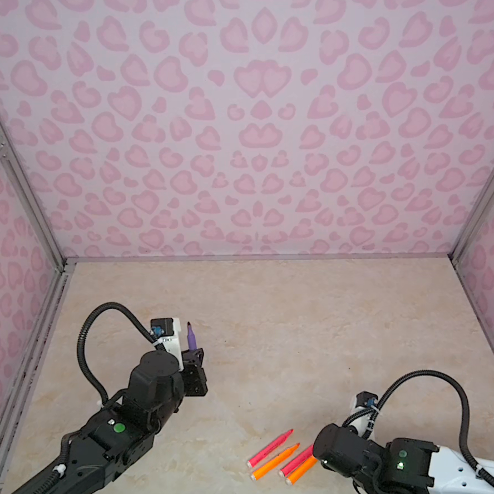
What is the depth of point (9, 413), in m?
0.980
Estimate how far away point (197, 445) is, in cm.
88.7
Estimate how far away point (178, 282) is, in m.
1.184
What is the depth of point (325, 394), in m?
0.960
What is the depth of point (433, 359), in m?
1.019
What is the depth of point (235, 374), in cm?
99.6
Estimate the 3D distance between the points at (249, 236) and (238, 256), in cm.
7.7
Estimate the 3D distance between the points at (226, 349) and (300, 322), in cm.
20.8
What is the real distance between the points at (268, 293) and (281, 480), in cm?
49.7
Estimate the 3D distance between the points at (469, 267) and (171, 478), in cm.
100.8
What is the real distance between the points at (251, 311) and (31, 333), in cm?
59.6
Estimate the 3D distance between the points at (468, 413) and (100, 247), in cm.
102.0
